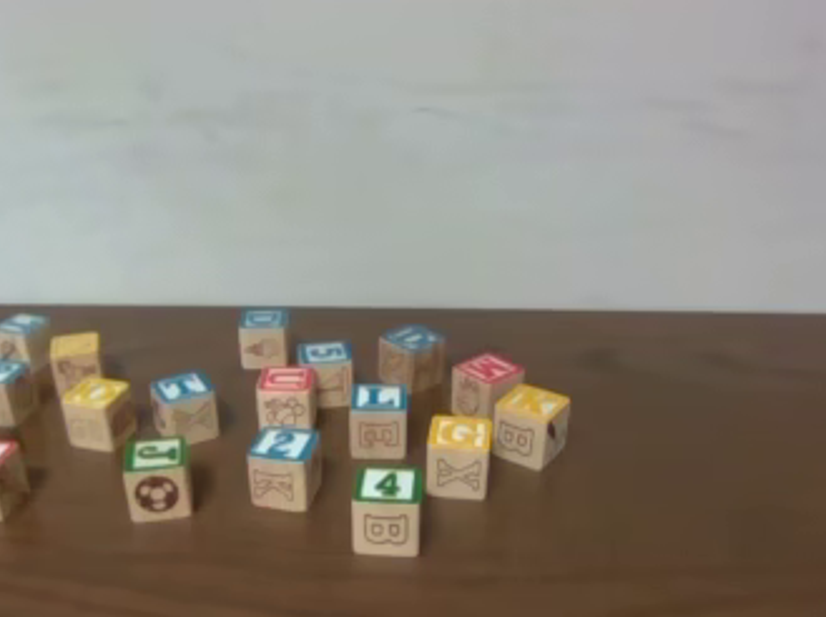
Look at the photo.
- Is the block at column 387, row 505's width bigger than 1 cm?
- Yes
